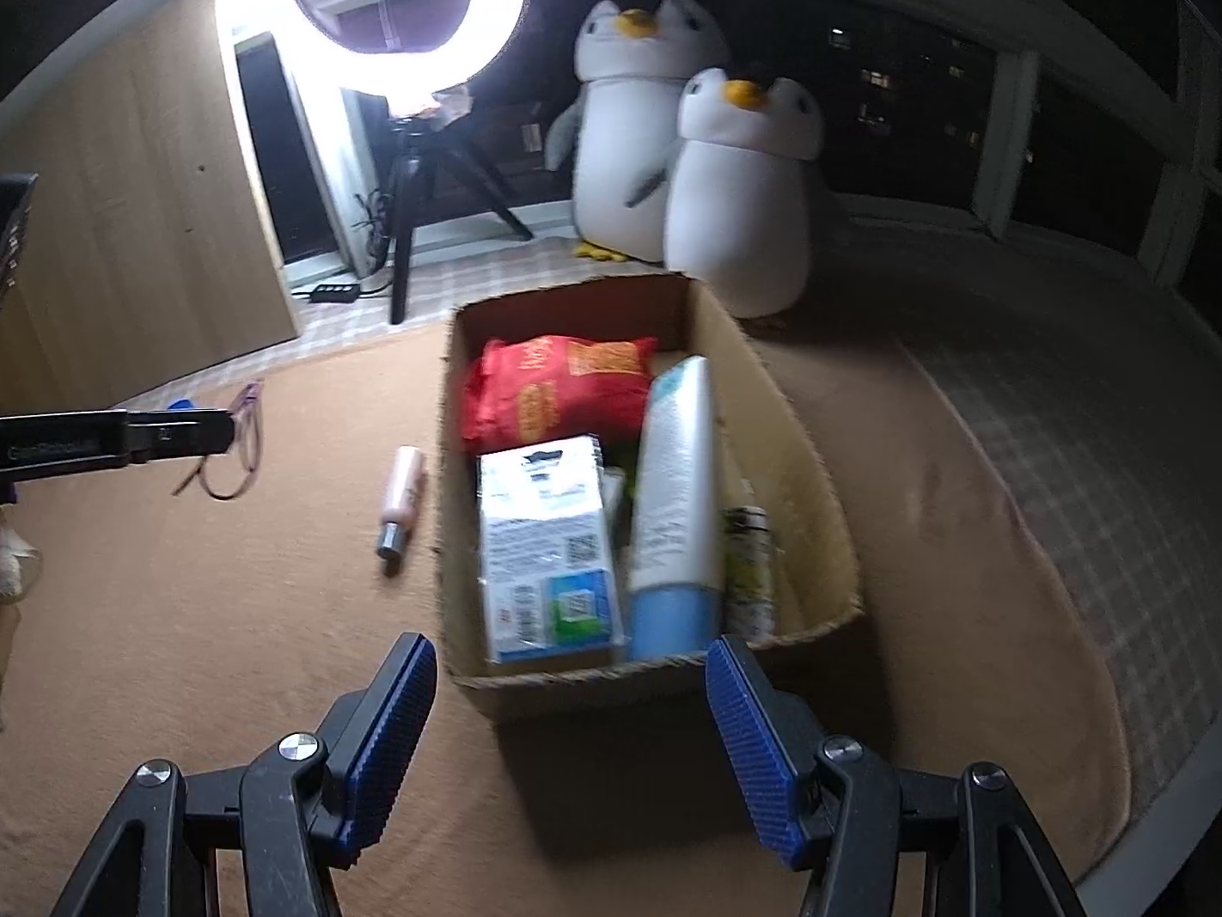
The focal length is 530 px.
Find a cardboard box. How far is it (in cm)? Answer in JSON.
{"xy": [769, 458], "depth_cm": 27.4}
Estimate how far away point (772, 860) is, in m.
0.18
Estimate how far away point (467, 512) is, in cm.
26.7
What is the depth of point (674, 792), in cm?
20.5
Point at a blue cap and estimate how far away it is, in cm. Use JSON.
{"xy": [674, 617], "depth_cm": 20.0}
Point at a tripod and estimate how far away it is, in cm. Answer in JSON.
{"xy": [425, 144], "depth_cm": 39.2}
